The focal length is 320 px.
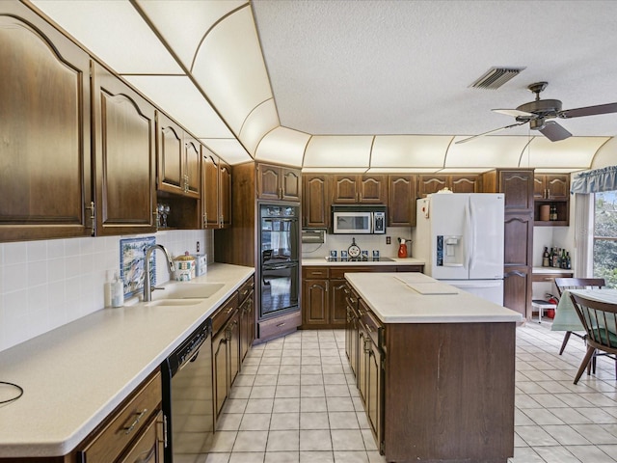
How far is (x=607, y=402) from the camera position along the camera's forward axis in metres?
2.56

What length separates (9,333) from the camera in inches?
51.1

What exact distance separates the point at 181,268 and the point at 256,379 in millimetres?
1225

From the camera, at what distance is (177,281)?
2.85 m

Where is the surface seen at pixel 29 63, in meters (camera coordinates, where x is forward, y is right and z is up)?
(1.03, -0.90, 0.54)

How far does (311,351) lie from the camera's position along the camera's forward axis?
3.62 metres

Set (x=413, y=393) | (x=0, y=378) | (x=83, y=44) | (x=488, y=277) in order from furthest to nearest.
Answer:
(x=488, y=277) > (x=413, y=393) > (x=83, y=44) > (x=0, y=378)

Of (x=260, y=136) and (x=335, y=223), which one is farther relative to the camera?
(x=335, y=223)

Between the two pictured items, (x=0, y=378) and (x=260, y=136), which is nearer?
(x=0, y=378)

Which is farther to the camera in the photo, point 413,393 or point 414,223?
point 414,223

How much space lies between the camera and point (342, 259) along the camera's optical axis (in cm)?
474

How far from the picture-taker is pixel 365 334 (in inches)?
88.1

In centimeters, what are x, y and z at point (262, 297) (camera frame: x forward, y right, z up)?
(384, -55, -79)

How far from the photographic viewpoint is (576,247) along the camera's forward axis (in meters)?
4.63

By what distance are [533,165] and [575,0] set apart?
141 inches

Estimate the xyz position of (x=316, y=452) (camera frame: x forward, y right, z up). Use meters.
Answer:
(2.00, 0.05, -1.37)

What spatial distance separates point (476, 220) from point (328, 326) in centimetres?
239

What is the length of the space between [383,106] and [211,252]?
258 cm

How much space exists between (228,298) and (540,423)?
242 cm

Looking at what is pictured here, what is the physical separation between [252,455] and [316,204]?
3.33 metres

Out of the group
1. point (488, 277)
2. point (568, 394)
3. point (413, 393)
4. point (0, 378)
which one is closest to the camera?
point (0, 378)

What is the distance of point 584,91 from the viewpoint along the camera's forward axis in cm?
269

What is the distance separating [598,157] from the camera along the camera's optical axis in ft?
14.5
